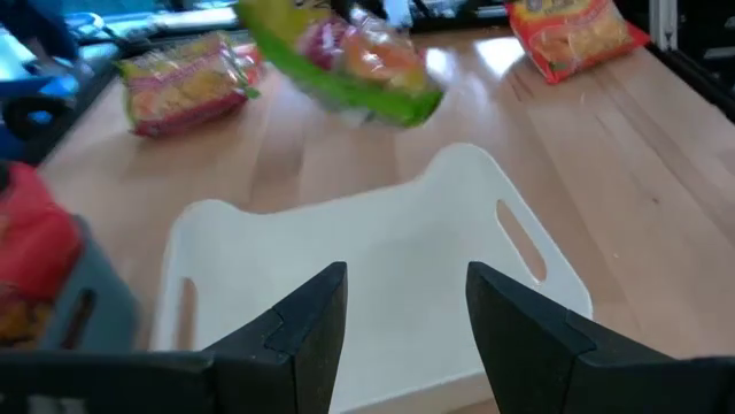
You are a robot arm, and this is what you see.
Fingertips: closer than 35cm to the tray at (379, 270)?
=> yes
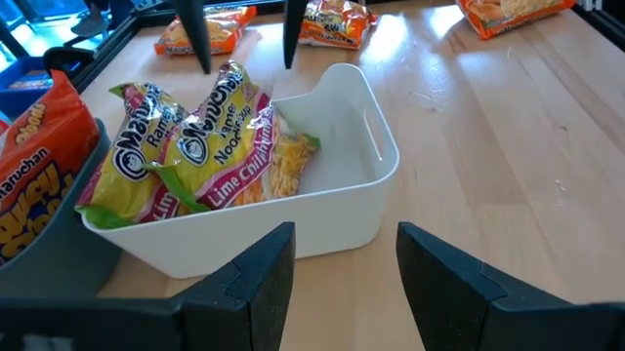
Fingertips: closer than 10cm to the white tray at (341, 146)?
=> no
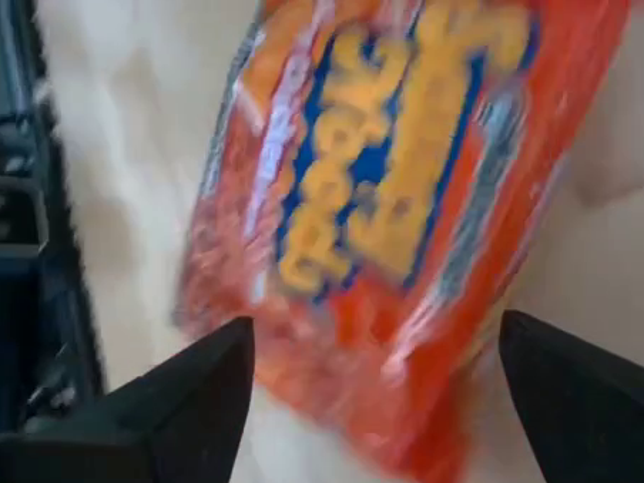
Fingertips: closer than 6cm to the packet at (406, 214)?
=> yes
